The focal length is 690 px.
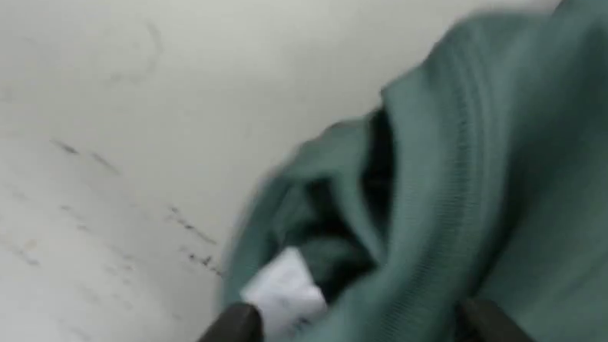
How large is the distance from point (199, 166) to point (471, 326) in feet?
0.490

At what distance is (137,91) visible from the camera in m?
0.245

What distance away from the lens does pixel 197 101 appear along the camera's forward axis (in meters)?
0.242

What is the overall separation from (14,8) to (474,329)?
21.6 centimetres

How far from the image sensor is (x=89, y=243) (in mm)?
235

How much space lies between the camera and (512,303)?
0.189 metres

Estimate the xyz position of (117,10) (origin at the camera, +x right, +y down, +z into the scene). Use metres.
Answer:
(-0.066, -0.057, 0.251)

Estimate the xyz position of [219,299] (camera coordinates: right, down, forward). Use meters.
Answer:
(-0.027, 0.041, 0.222)

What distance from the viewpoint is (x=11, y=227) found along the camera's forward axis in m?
0.239

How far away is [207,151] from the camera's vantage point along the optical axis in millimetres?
238

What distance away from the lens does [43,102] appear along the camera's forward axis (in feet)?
0.809

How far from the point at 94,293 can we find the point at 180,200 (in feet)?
0.134

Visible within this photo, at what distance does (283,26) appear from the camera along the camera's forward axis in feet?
0.802

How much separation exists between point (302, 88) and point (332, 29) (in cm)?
2.4

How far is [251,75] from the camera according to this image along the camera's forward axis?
24.2 cm

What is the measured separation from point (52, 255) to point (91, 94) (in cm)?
5.6

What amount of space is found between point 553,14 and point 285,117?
0.097 m

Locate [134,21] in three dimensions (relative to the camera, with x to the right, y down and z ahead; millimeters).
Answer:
(-60, -53, 250)
